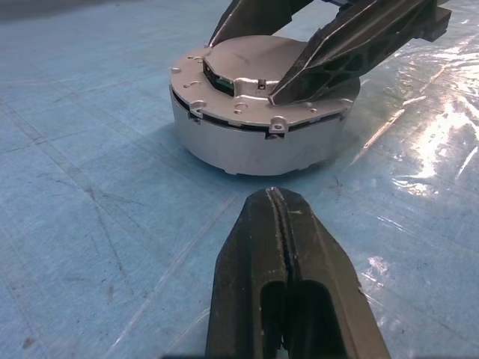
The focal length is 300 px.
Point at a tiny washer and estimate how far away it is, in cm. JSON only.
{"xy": [228, 125], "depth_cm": 12.3}
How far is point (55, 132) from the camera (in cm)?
17.5
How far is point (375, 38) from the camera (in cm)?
11.0
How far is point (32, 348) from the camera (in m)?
0.085
